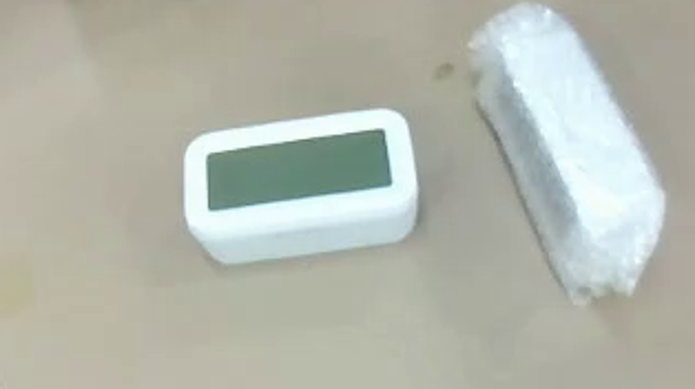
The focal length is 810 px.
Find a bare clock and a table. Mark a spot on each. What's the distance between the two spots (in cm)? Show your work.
Bare clock: pixel (304, 186), depth ≈ 41.7 cm
Table: pixel (125, 12), depth ≈ 54.4 cm
Difference in the image plane ≈ 20.3 cm
Depth difference = 54.4 - 41.7 = 12.7 cm
Straight-line distance = √(difference in the image plane² + depth difference²) = √(20.3² + 12.7²) = 23.9 cm
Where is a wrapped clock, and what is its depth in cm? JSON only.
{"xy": [565, 153], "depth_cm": 37.5}
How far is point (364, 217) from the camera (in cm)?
41.3
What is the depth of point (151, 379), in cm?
42.8
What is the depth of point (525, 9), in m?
0.41
